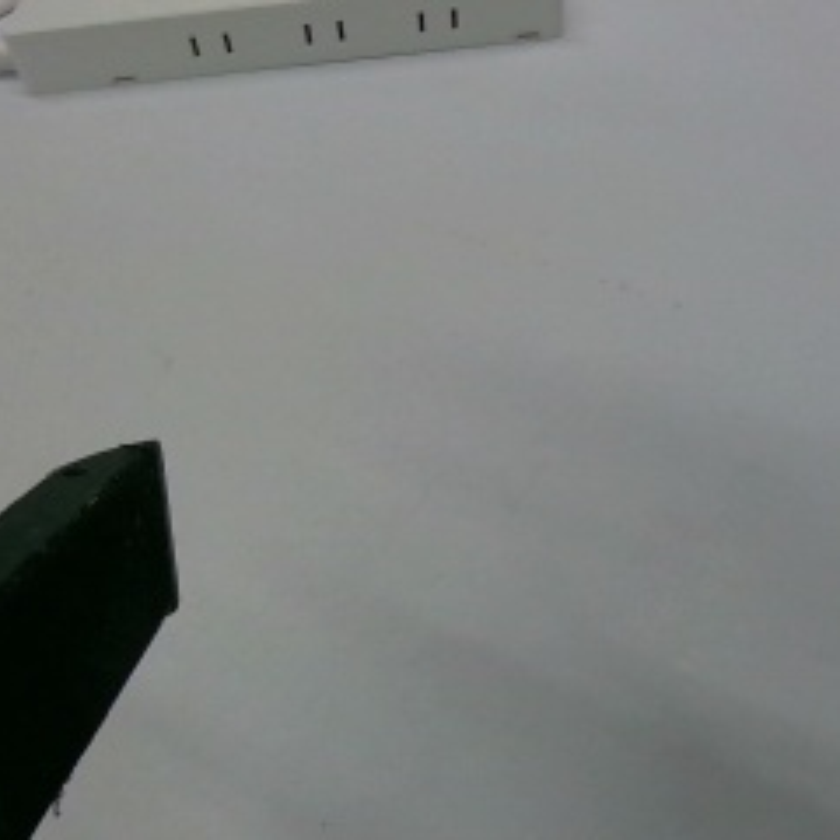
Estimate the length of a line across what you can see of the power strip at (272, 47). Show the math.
Real size ≈ 17.2 cm
Edge pixels: (8, 47), (463, 47)
Size in the image = 463 - 8 = 455 px
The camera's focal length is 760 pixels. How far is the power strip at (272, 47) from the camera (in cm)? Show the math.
Distance from the camera = focal length × real size / size in the image = 760 × 17.2 / 455 = 28.7 cm
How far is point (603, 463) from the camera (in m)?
0.161
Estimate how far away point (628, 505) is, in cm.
15.3
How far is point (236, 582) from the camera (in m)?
0.148
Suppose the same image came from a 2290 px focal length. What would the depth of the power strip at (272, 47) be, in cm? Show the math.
Distance from the camera = focal length × real size / size in the image = 2290 × 17.2 / 455 = 86.6 cm
